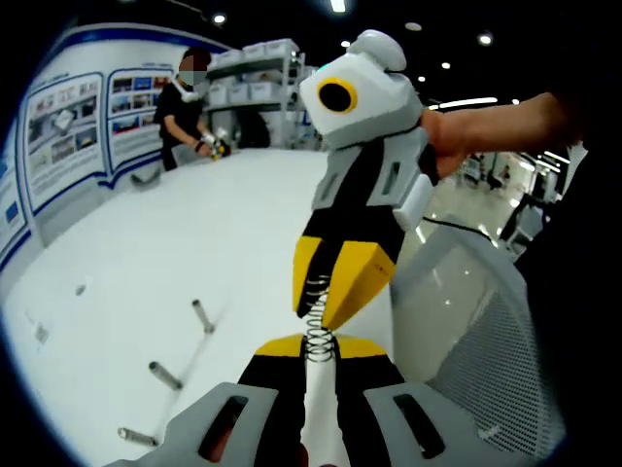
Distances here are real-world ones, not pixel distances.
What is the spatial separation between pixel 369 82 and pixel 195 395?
0.320 metres

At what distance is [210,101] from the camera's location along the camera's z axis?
1988 millimetres

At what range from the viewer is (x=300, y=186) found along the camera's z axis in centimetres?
75.0

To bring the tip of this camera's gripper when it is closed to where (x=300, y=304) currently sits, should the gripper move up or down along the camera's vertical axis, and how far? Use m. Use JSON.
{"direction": "up", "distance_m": 0.022}

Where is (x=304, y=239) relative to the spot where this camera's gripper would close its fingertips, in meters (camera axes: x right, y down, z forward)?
(-0.010, -0.058, 0.013)

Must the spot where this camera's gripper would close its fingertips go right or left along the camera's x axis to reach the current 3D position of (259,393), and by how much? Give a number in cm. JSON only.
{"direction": "left", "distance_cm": 2.1}

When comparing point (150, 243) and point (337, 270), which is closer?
point (337, 270)

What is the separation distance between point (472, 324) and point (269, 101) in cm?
232.9

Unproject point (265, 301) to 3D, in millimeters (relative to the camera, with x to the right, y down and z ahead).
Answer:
(-72, 93, 290)

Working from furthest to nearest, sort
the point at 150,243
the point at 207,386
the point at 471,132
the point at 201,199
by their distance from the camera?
the point at 201,199 → the point at 150,243 → the point at 207,386 → the point at 471,132

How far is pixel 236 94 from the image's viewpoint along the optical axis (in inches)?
77.03

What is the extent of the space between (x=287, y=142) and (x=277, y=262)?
2.301 m

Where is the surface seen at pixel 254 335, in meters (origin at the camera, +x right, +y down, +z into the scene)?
(-0.078, 0.125, 0.238)

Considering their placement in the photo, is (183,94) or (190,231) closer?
(190,231)

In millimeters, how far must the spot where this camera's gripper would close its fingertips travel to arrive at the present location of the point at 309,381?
127

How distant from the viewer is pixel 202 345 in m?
0.210

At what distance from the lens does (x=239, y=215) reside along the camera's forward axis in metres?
0.519

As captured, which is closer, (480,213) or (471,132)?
(471,132)

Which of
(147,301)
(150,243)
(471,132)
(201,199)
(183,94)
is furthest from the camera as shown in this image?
(183,94)

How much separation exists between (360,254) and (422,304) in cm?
23.3

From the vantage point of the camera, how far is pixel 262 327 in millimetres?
251

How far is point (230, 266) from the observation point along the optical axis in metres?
0.349

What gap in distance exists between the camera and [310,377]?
0.196 metres

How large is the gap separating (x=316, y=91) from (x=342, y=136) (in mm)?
40

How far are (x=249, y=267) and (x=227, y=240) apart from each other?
4.16 inches

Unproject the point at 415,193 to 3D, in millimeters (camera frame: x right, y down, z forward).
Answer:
(53, -24, 97)

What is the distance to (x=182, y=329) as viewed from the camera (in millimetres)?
223
